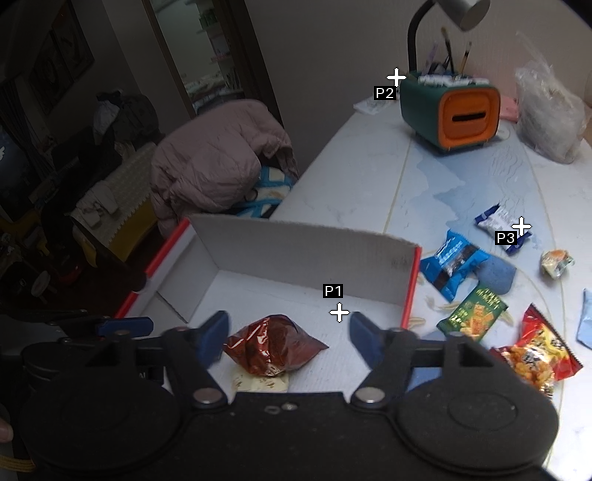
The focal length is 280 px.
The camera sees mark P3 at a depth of 11.8 inches.
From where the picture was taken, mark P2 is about 31.3 inches away.
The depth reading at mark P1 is 12.5 inches.
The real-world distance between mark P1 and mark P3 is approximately 12.0 inches.
